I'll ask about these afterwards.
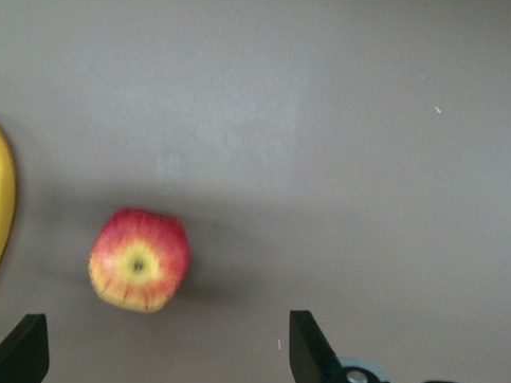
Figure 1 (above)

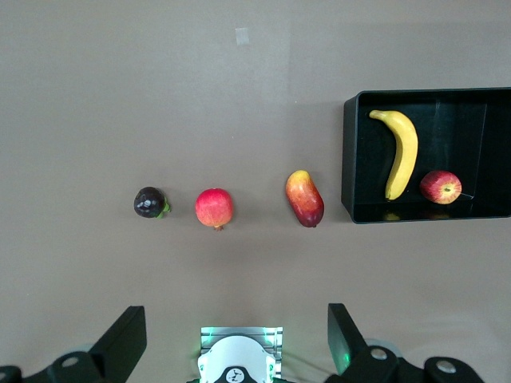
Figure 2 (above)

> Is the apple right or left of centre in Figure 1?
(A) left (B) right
(A)
